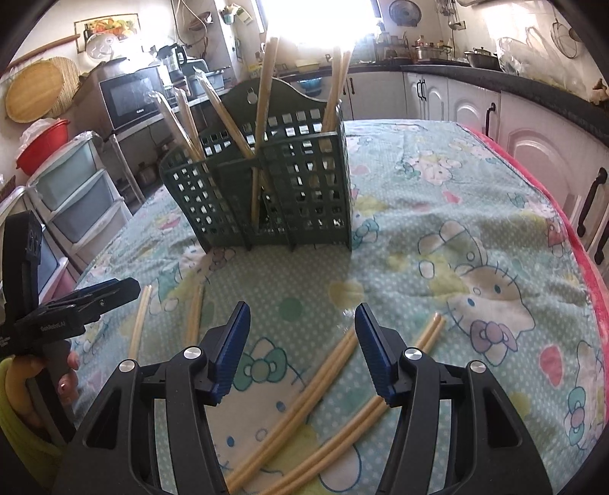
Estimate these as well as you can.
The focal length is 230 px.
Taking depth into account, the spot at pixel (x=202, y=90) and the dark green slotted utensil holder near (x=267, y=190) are 155.3 cm apart.
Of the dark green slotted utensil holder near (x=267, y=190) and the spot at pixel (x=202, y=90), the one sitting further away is the spot at pixel (x=202, y=90).
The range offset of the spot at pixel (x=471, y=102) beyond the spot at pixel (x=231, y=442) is 36.8 cm.
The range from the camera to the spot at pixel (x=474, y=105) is 46.4 cm.
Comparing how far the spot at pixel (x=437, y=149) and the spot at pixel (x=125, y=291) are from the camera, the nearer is the spot at pixel (x=125, y=291).
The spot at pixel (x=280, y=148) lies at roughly 16.3 cm from the camera.
